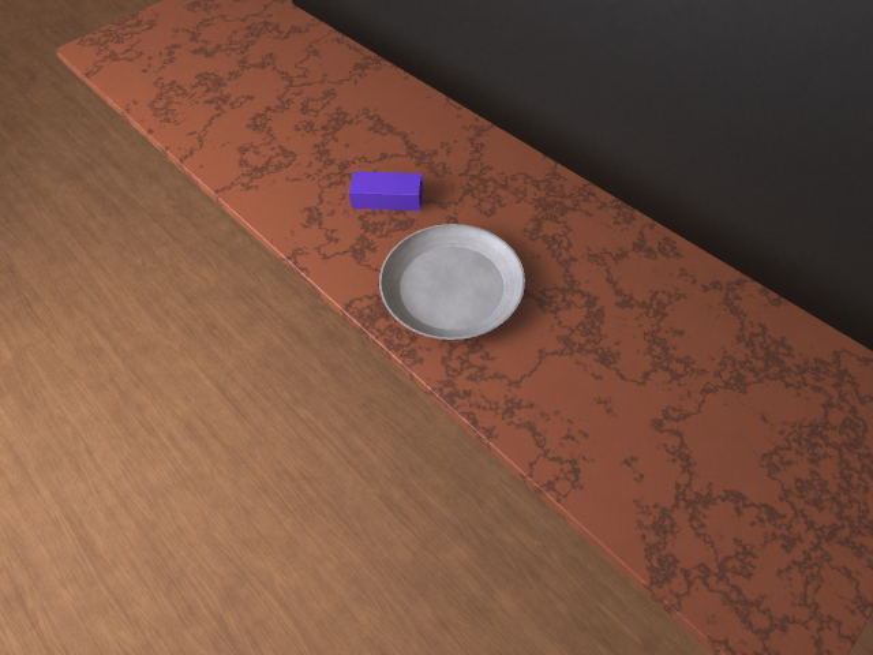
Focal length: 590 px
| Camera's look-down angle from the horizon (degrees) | 57 |
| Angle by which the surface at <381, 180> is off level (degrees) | 0 |
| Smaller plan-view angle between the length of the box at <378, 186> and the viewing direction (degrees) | 82 |
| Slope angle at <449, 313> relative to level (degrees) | 0 |
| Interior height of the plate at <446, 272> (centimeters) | 2.2 |
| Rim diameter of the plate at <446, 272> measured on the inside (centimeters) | 22.5 |
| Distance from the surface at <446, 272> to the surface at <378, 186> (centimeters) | 21.0 |
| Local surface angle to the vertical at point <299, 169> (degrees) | 90 |
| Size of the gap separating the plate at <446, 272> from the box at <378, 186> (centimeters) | 6.7 |
